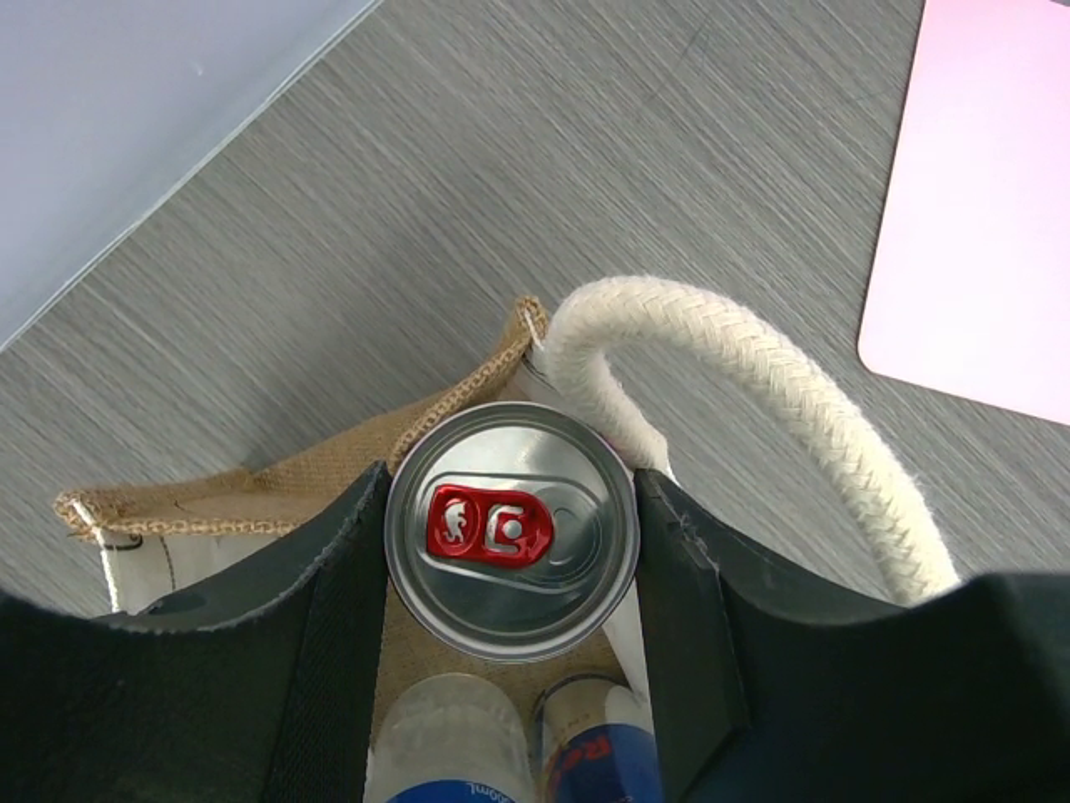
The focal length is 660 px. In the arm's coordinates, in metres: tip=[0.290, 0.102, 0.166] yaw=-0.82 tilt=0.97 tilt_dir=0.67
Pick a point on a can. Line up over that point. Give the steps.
Can: at (510, 527)
Going straight down, the gripper lands at: (521, 485)
Gap right in the picture ≈ -0.004 m
Gap up in the picture ≈ -0.007 m
Picture right, in the arm's axes = (cos(yaw), sin(yaw)) = (cos(-0.82), sin(-0.82)) = (0.682, -0.731)
Picture up, in the arm's axes = (-sin(yaw), cos(yaw)) = (0.731, 0.682)
Move = gap right × picture right + gap up × picture up = -0.004 × (0.682, -0.731) + (-0.007) × (0.731, 0.682) = (-0.008, -0.002) m
Goal = tip + move = (0.290, 0.102) + (-0.008, -0.002) = (0.282, 0.100) m
Length of the move = √((-0.008)² + (-0.002)²) = 0.008 m
Lined up to begin with (within 0.02 m)? 0.008 < 0.02, so yes
